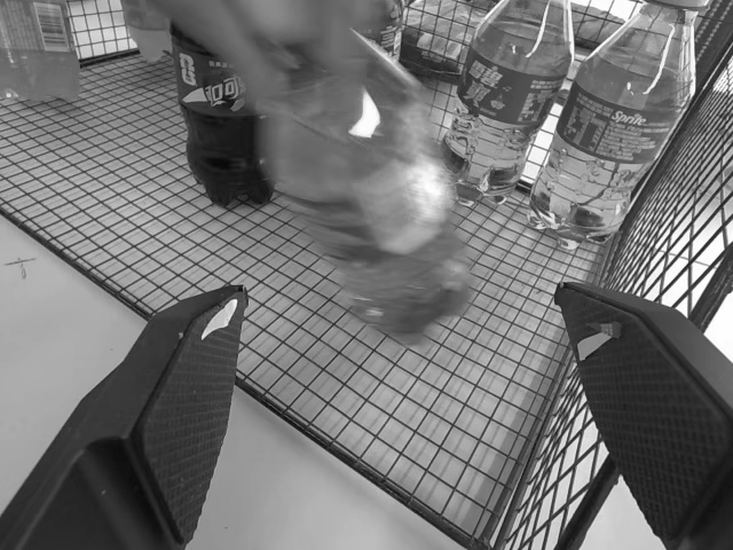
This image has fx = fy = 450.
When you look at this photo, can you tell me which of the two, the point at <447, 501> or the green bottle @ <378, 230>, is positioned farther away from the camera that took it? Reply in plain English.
The point at <447, 501> is deeper.

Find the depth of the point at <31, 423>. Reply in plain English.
18.4 centimetres from the camera.

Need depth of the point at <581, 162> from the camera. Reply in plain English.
Estimated at 27.0 centimetres.

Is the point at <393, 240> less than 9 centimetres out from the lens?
No.

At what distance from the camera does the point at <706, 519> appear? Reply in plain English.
I'd estimate 6.1 centimetres.

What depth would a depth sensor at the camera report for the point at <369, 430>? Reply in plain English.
It's 20.3 centimetres away.

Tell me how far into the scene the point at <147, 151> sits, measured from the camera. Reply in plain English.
Depth: 34.2 centimetres.

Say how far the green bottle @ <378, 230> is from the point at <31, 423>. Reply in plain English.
Roughly 16.4 centimetres.

